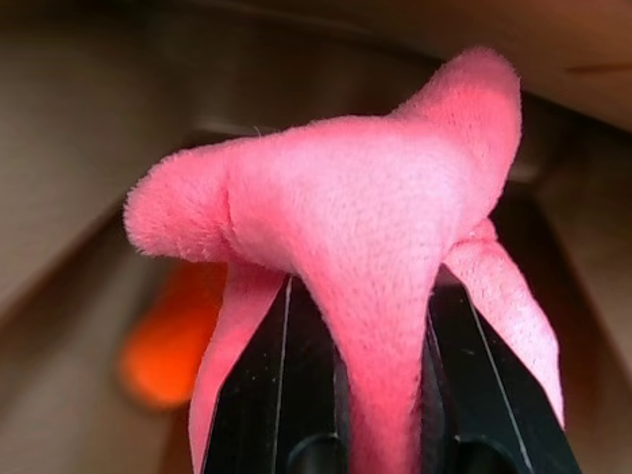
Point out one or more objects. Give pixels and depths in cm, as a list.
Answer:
- pink plush toy (358, 227): 6.8 cm

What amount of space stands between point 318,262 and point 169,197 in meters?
0.033

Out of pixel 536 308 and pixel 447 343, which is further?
pixel 536 308

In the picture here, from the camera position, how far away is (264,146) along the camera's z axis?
0.083m

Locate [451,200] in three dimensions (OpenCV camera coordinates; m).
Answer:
(0.020, -0.005, 0.077)

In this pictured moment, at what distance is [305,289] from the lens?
7.6 cm

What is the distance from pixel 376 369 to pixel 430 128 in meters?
0.041

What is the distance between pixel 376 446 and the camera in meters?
0.065

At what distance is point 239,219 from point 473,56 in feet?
0.197

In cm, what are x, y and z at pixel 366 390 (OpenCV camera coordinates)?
(0.6, 1.9, 6.5)

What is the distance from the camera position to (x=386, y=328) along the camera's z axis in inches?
2.60

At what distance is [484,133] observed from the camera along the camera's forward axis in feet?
0.308

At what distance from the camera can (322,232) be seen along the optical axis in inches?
2.72

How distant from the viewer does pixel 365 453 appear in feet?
0.213

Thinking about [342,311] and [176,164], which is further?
[176,164]

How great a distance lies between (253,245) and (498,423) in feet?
0.134

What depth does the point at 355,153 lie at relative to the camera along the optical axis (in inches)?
3.01
